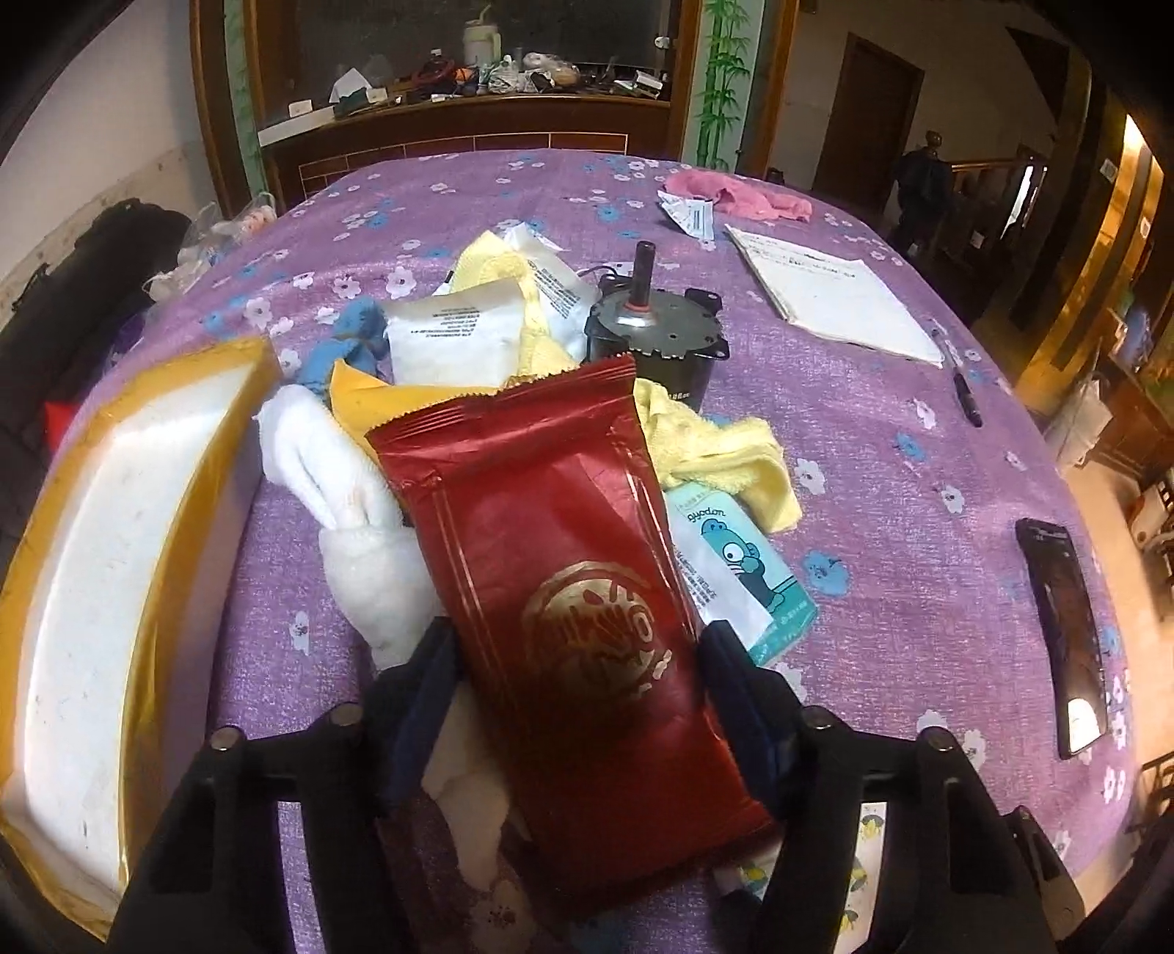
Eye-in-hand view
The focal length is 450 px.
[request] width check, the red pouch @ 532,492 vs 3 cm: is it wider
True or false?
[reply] true
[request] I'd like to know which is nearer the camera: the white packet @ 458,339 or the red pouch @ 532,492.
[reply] the red pouch
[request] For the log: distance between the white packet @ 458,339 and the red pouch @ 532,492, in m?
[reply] 0.078 m
